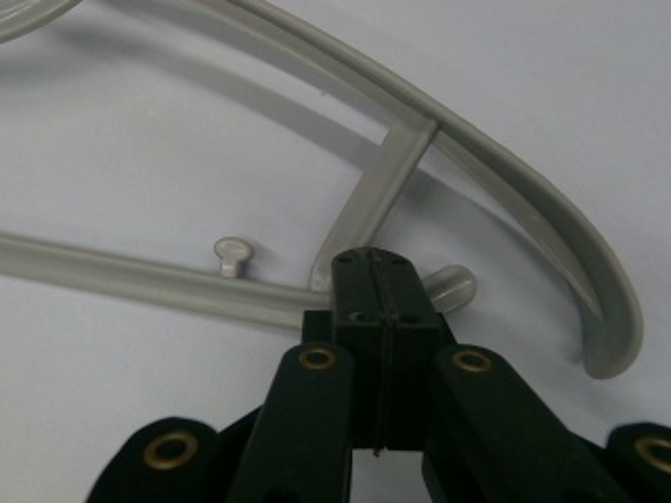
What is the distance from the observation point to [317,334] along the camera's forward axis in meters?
0.089

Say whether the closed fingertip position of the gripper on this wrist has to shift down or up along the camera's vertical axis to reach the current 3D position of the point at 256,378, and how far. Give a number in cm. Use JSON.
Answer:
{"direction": "down", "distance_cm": 3.1}

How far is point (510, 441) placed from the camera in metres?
0.057

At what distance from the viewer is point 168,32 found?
0.502 feet

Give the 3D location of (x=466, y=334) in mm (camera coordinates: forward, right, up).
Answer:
(139, 39, -25)

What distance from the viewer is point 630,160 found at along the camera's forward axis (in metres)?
0.140

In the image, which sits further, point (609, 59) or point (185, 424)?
point (609, 59)

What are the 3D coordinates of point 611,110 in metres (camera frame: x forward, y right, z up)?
(0.146, 0.087, 0.045)

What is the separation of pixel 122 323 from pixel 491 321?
11.1 cm

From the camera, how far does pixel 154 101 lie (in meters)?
0.147

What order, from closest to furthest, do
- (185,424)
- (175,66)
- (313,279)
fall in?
(185,424) < (313,279) < (175,66)

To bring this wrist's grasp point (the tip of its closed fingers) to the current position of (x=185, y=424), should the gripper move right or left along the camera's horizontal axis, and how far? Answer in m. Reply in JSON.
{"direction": "left", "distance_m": 0.026}

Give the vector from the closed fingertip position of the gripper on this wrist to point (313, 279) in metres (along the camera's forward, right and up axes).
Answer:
(0.016, -0.012, -0.002)

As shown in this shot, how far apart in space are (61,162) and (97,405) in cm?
7.7

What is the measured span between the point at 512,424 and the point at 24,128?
165 millimetres

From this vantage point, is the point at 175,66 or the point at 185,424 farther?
the point at 175,66

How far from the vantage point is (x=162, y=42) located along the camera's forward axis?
152 millimetres

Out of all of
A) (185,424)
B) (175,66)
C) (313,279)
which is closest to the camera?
(185,424)

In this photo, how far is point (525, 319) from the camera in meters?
0.137

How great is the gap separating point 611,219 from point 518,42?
0.067 m

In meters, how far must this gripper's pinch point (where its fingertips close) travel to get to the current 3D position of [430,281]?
0.030

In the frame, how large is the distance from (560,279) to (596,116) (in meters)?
0.054

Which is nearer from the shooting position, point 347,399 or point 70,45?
point 347,399

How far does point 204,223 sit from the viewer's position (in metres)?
0.139

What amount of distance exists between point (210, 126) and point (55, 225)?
0.187 feet

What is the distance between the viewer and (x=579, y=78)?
5.91 inches

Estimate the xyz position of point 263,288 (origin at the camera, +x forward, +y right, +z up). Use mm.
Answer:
(127, -20, -10)
